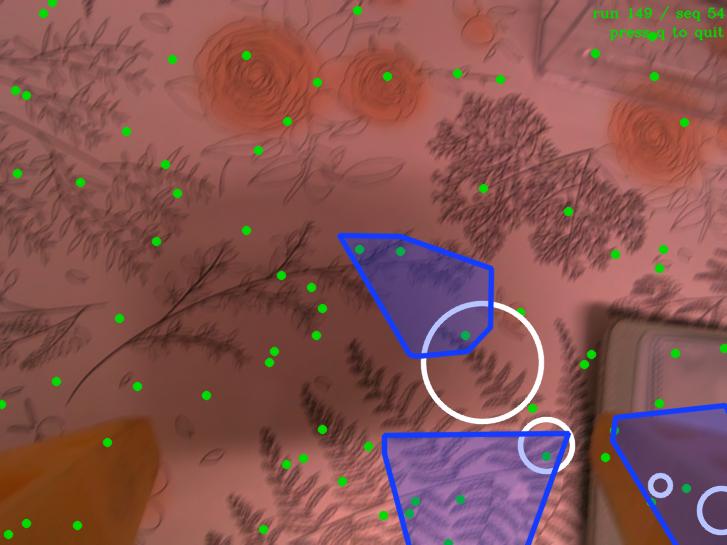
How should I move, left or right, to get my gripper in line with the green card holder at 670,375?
right
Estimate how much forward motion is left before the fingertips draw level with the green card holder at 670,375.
4.6 cm
